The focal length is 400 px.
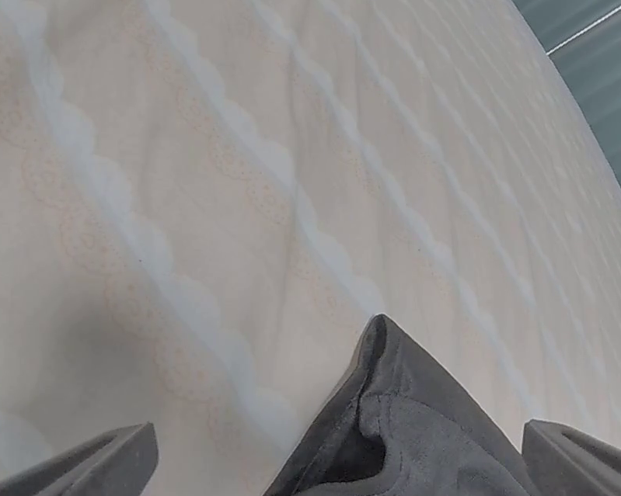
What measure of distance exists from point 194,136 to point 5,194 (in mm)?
84

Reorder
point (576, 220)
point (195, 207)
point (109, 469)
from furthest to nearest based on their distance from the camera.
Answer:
point (576, 220) → point (195, 207) → point (109, 469)

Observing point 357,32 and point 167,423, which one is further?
point 357,32

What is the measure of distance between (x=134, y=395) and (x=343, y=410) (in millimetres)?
88

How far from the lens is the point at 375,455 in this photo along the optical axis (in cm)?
17.0

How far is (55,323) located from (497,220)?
32.5cm

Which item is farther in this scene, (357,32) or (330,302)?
(357,32)

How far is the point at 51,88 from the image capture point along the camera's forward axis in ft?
0.47

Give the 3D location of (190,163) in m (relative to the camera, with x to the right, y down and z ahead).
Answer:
(-0.053, -0.037, 0.172)

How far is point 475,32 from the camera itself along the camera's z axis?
51.5cm

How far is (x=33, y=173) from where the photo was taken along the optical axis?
13.0 centimetres

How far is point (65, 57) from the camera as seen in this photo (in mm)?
149

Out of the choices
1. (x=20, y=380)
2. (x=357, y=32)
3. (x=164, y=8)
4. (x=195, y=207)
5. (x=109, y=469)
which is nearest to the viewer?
(x=109, y=469)

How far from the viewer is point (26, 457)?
0.330 ft

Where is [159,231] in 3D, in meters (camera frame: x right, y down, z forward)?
(-0.059, -0.006, 0.153)

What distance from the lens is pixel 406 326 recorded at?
0.706 ft

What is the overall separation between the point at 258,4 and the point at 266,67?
0.06 metres

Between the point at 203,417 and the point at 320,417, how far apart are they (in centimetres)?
5.1

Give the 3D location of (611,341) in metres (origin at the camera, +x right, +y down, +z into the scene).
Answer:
(0.387, 0.125, 0.438)

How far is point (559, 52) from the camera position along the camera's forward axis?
3.513ft

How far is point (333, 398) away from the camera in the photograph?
0.564 ft

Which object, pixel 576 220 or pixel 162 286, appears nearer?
pixel 162 286

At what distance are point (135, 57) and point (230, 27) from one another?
6.8cm
